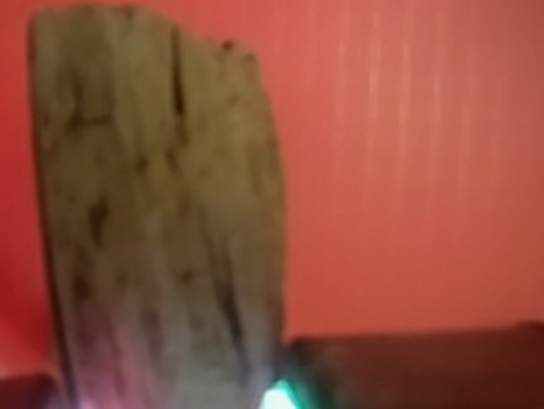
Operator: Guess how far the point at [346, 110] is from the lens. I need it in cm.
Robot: 18.5 cm
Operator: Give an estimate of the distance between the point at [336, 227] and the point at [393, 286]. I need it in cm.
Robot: 2.4 cm
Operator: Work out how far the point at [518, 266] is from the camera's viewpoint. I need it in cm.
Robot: 19.8 cm
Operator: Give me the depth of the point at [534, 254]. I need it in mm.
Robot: 198 mm
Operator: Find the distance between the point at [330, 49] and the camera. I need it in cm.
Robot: 18.2 cm
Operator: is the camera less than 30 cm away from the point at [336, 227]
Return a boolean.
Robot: True
